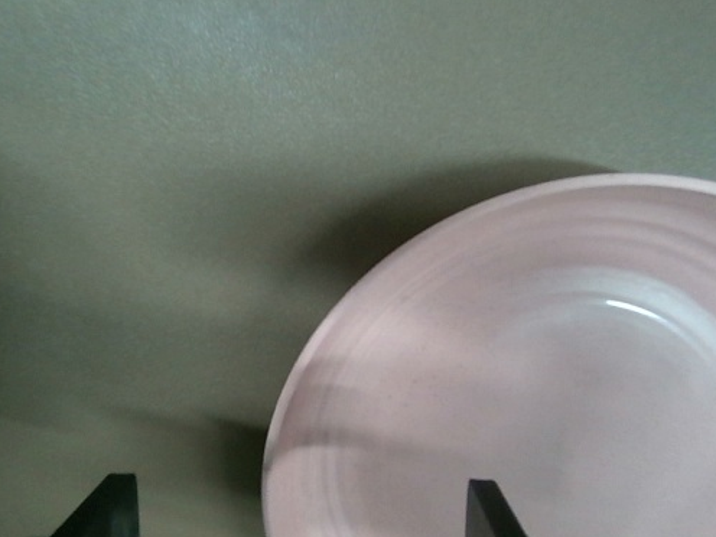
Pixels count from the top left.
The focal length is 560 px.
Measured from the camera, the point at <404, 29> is 160 millimeters away.
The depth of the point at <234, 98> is 163 millimeters.
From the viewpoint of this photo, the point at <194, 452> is 187 millimeters away.
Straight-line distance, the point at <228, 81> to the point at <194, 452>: 121 millimeters.
